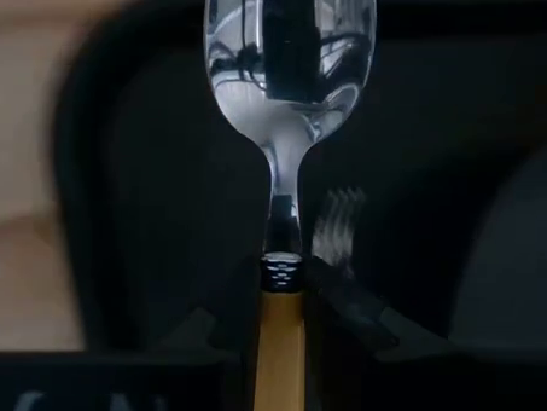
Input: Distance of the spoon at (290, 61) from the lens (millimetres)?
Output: Maybe 101 millimetres.
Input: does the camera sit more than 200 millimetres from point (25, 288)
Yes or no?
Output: no
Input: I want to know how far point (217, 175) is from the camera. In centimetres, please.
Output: It's about 16.3 centimetres away.
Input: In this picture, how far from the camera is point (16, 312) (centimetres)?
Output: I'd say 13.5 centimetres.
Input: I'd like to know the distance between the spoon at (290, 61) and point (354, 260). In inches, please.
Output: They're about 4.6 inches apart.
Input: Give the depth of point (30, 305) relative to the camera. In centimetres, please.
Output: About 13.7 centimetres.
